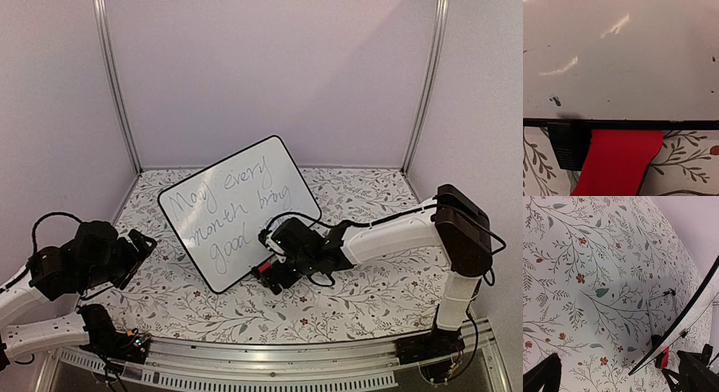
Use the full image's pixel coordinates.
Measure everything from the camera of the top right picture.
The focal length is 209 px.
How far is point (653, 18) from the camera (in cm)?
7.3
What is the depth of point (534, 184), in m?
0.122
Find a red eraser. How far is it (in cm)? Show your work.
Position in the image: (612, 182)
Opposite edges: (583, 167), (639, 187)
Apparent span = sqrt((639 - 583)**2 + (187 - 167)**2) = 59 px
Real span ~ 3.1 cm
Distance from the camera = focal length * real span / apparent span = 209 * 3.1 / 59 = 11.0 cm
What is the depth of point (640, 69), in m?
0.085
